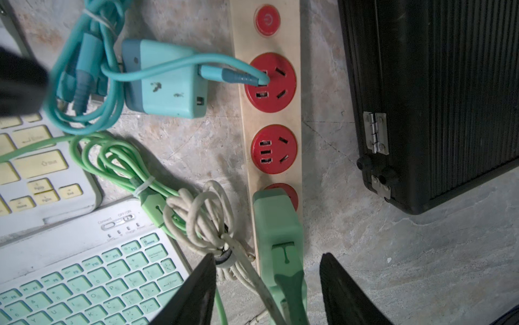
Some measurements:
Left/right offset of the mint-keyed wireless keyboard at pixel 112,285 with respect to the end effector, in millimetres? Left: 143 mm
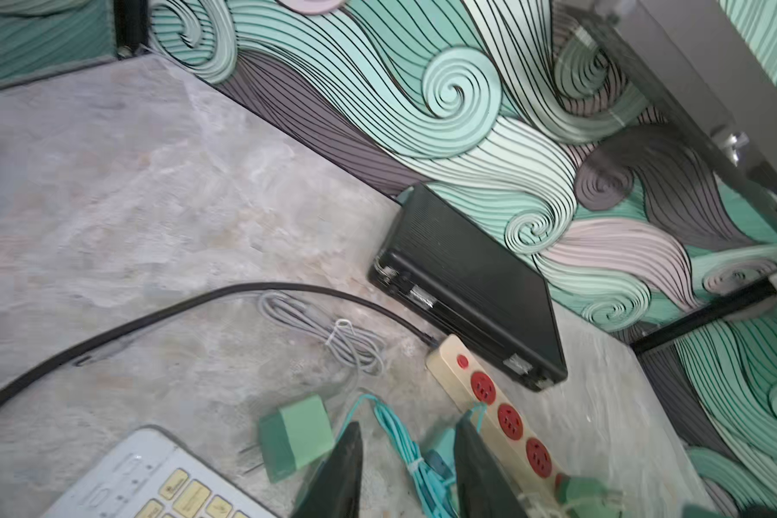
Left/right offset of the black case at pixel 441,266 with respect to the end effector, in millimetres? Right: 42 mm
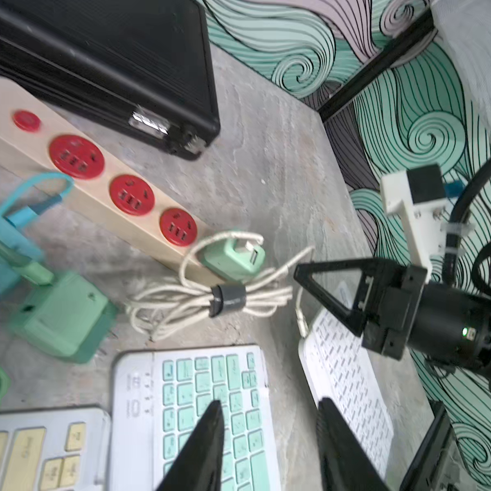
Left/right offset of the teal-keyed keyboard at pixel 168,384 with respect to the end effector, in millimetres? Left: 83 mm
